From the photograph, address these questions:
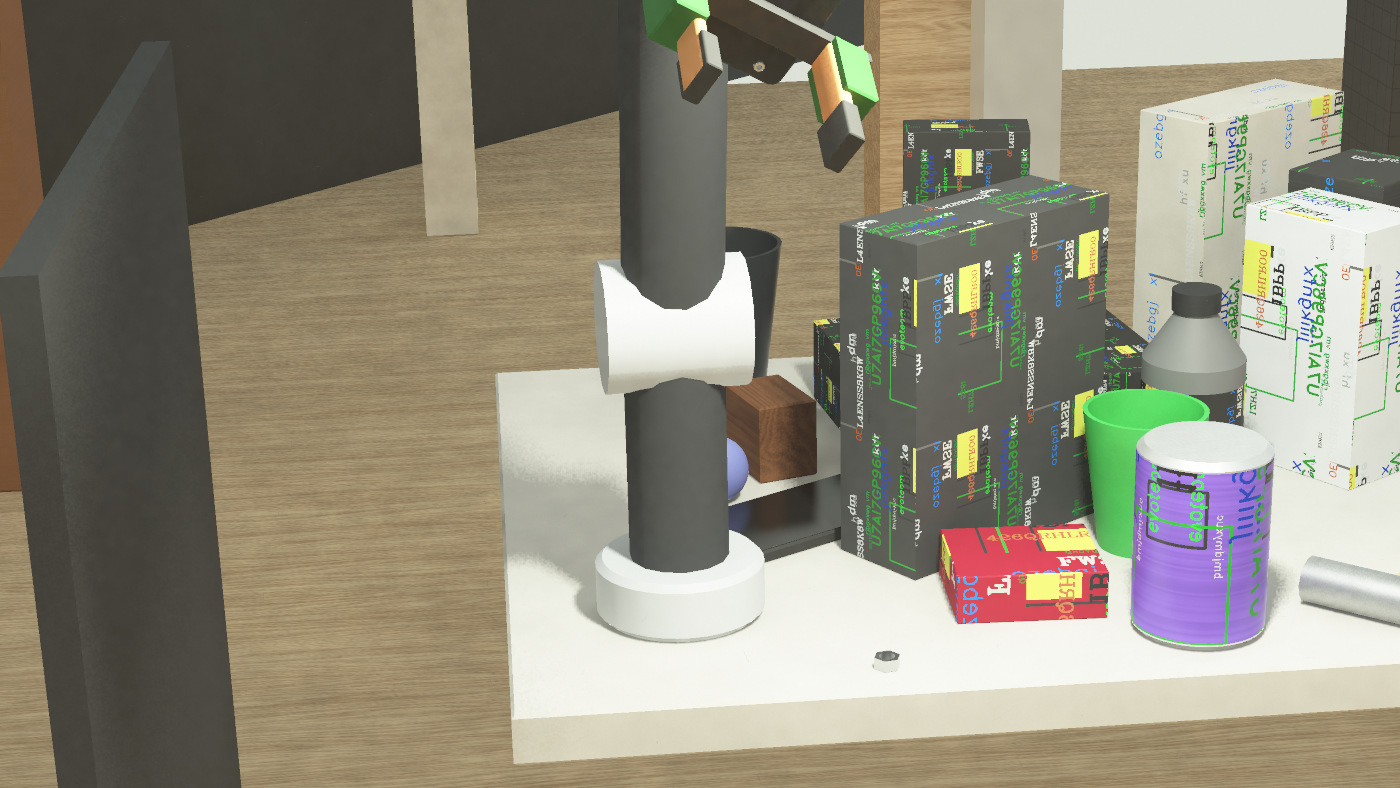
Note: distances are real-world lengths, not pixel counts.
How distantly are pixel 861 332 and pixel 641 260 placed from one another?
0.580 ft

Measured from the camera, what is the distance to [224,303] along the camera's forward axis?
175.03 inches

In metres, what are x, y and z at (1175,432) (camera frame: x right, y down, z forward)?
(0.262, 0.021, 1.367)

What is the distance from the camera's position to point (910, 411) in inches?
56.12

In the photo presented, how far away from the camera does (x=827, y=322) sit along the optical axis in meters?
1.74

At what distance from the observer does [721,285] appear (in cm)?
134.1

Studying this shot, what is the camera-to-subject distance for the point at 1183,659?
4.423 ft

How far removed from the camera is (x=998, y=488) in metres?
1.48

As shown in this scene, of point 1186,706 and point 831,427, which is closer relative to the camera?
point 1186,706

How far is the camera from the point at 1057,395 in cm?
149.9

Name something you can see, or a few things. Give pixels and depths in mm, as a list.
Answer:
- box [1023,573]: 1391 mm

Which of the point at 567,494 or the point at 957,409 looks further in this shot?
the point at 567,494

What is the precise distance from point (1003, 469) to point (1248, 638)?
7.62 inches

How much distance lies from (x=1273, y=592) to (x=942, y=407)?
0.22m

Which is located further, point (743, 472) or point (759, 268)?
point (759, 268)

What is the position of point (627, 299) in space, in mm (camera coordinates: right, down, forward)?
(-39, -51, 1332)

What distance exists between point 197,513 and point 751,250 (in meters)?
0.44

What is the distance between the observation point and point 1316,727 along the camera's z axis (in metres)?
2.79
